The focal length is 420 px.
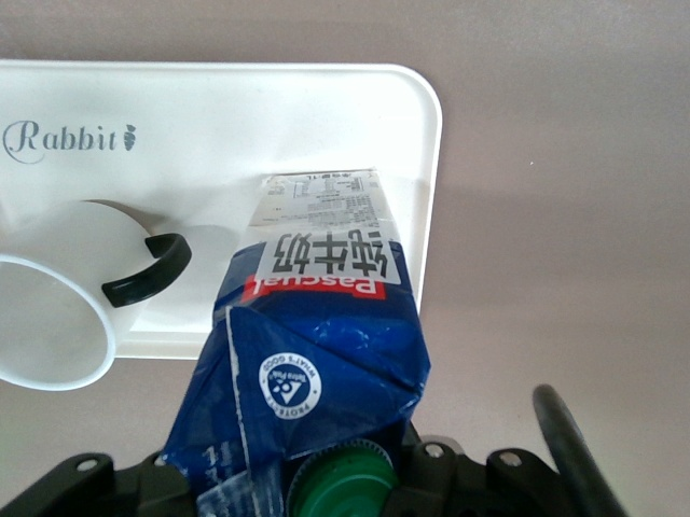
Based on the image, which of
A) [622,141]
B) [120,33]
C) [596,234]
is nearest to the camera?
[120,33]

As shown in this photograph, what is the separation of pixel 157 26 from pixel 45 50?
2.71 inches

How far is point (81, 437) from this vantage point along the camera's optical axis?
410 millimetres

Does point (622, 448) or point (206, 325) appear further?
point (622, 448)

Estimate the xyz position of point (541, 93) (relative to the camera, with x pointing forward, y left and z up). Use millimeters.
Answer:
(250, -117, 101)

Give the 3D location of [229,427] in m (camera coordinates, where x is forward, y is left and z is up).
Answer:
(0.098, 0.028, -0.039)

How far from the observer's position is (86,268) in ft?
0.73

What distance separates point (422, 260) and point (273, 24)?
0.578 ft

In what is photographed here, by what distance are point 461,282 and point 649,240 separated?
136 mm

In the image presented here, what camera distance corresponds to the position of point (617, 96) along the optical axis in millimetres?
251

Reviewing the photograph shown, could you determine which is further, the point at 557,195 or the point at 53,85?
the point at 557,195

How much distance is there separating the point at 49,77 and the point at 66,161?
0.05 metres

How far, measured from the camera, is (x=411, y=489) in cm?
9.1

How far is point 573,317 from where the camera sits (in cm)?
33.3

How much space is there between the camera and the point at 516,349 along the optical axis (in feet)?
1.15

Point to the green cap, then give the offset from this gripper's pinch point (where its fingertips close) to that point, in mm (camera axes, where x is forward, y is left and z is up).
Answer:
(345, 490), offset (-66, -10, 5)

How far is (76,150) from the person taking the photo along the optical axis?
263mm

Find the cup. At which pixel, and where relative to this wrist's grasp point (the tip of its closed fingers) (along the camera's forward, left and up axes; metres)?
(43,324), offset (0.101, 0.184, 0.018)

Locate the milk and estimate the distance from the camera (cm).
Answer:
[325, 324], 10.6 cm

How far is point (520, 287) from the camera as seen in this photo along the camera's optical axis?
31.9cm
